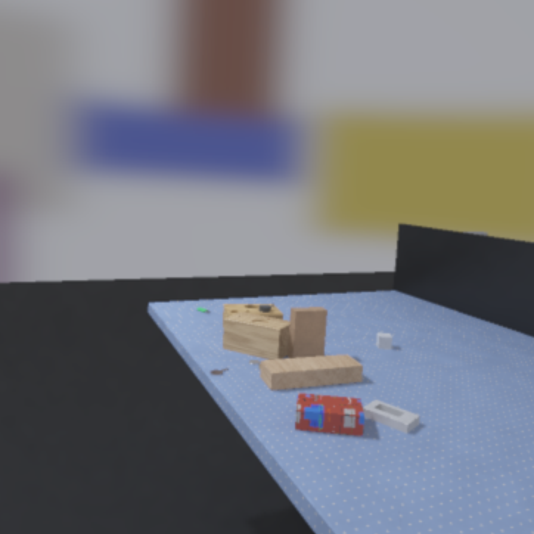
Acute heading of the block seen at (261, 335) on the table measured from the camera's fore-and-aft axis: 63°
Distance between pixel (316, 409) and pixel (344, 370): 189 mm
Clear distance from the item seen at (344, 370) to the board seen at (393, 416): 100 mm
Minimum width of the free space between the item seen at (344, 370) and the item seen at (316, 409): 83 mm
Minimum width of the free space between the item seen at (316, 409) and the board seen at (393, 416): 8 mm
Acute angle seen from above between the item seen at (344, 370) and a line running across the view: 19°
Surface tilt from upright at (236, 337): 0°
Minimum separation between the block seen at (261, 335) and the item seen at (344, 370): 69 mm
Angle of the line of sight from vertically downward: 80°
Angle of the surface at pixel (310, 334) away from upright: 0°
